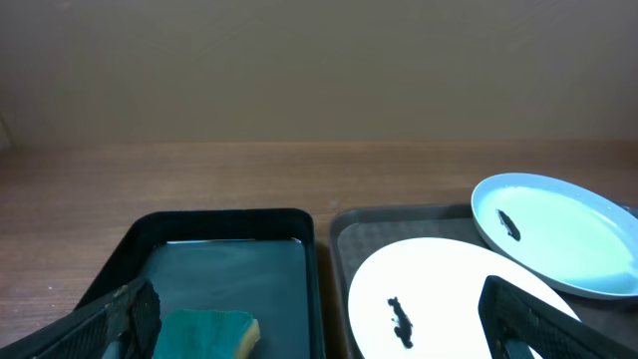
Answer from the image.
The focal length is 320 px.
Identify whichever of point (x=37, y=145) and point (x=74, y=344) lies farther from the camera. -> point (x=37, y=145)
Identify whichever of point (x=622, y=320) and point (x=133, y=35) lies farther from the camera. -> point (x=133, y=35)
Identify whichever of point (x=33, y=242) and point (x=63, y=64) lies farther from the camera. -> point (x=63, y=64)
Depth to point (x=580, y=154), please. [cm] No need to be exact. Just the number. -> 57
